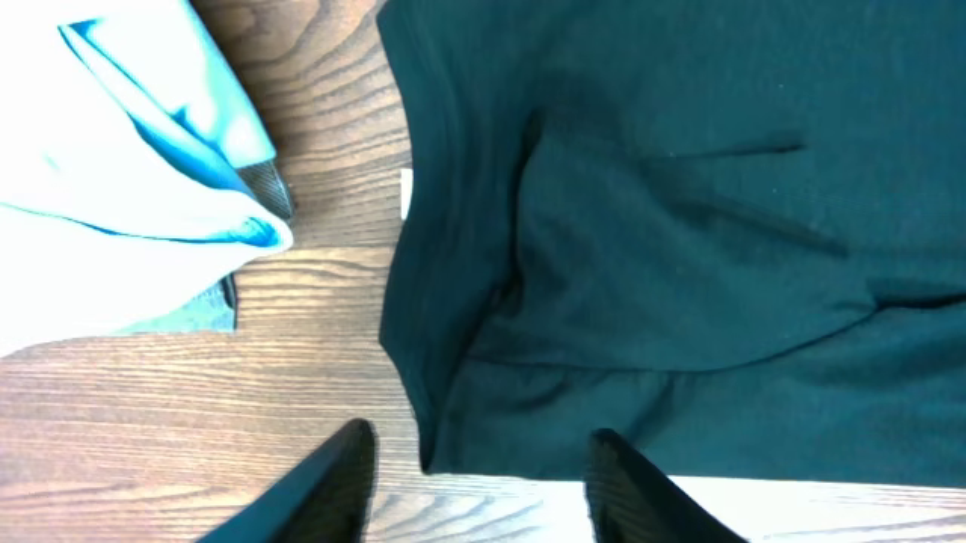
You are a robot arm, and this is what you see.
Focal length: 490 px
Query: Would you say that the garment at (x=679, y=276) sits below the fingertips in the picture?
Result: No.
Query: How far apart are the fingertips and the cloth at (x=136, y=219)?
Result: 15 cm.
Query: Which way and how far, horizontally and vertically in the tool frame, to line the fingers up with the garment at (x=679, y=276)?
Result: Right: 10 cm, down: 3 cm.
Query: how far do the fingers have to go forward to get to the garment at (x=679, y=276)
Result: 14 cm.
